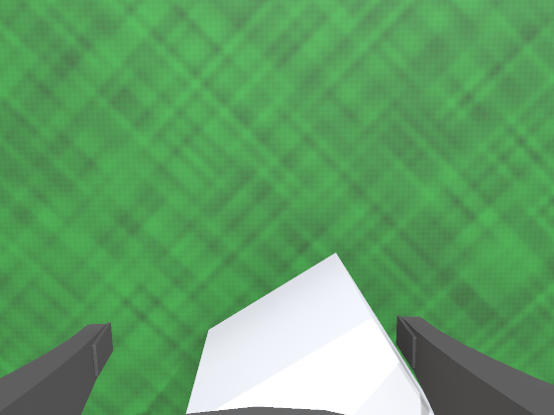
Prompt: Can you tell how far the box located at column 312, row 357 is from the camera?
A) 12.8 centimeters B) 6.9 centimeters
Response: A

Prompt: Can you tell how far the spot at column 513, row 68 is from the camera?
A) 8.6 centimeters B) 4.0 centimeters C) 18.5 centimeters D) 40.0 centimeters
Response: C

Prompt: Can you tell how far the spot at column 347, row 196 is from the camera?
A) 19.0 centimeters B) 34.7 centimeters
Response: A

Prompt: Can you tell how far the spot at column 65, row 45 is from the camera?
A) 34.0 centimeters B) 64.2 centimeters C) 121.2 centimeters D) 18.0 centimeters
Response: D

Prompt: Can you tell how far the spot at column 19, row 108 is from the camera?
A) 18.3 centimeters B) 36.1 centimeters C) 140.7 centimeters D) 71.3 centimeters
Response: A

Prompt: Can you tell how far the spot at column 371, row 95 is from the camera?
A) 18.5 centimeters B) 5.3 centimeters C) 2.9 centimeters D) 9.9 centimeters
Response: A

